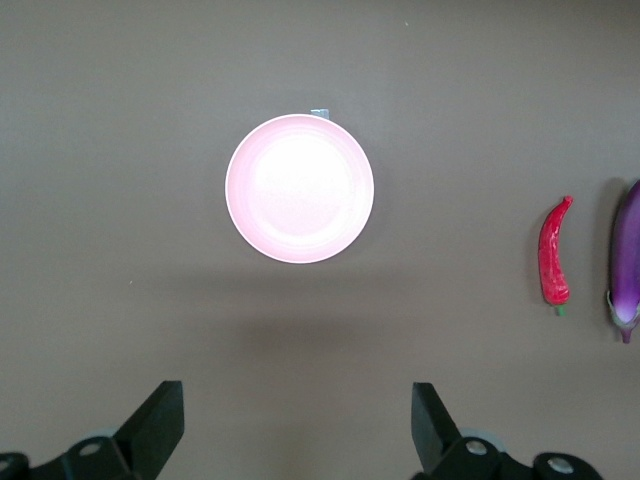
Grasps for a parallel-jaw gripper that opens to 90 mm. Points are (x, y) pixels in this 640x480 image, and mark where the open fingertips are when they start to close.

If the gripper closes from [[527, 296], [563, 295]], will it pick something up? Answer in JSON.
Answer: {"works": false, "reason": "off_balance"}

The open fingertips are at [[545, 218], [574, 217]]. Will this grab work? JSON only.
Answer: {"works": false, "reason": "off_balance"}

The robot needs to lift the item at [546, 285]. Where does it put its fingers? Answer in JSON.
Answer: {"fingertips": [[532, 251], [560, 251]]}

